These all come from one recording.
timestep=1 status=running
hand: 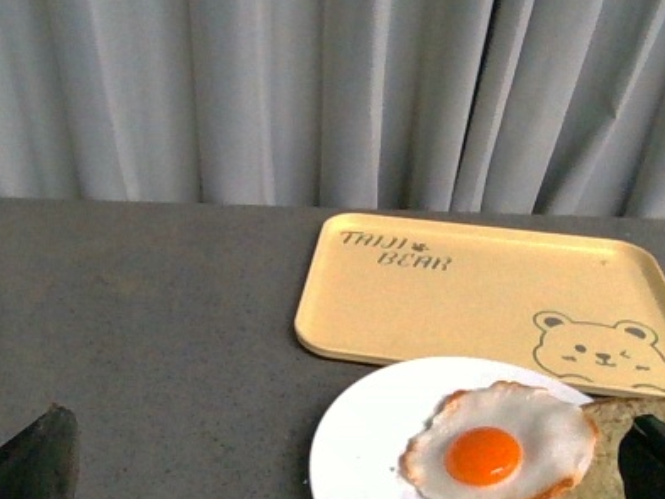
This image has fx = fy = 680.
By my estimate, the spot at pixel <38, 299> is 0.553 metres from the camera.
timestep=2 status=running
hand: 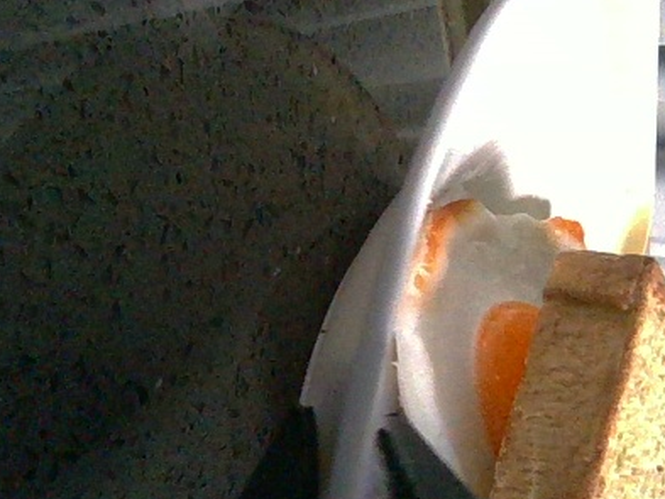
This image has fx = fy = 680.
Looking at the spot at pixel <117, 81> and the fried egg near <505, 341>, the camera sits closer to the spot at pixel <117, 81>.
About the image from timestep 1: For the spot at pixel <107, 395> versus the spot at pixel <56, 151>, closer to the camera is the spot at pixel <107, 395>.
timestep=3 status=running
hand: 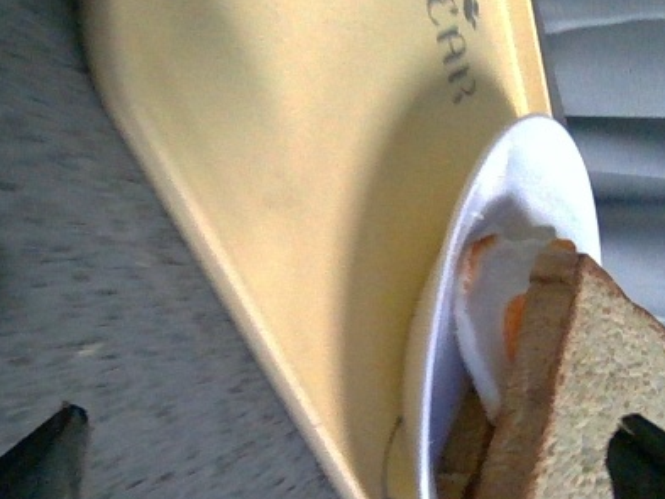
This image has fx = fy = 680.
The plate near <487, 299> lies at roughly 0.254 metres from the camera.
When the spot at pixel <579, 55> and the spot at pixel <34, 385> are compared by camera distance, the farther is the spot at pixel <579, 55>.
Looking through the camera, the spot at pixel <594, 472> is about 0.240 metres away.
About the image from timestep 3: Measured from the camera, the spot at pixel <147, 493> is 0.142 metres away.
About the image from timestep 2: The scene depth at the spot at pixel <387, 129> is 0.169 metres.
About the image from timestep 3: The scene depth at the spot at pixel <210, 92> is 0.156 metres.
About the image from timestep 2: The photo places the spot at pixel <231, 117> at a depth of 0.119 metres.
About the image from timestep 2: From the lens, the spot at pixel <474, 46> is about 0.140 metres away.
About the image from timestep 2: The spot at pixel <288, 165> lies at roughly 0.135 metres from the camera.
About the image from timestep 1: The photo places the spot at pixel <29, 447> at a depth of 0.084 metres.
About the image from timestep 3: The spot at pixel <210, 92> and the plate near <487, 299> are 0.142 metres apart.
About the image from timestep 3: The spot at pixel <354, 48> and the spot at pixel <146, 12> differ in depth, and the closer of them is the spot at pixel <146, 12>.
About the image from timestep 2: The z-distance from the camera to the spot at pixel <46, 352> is 0.087 metres.
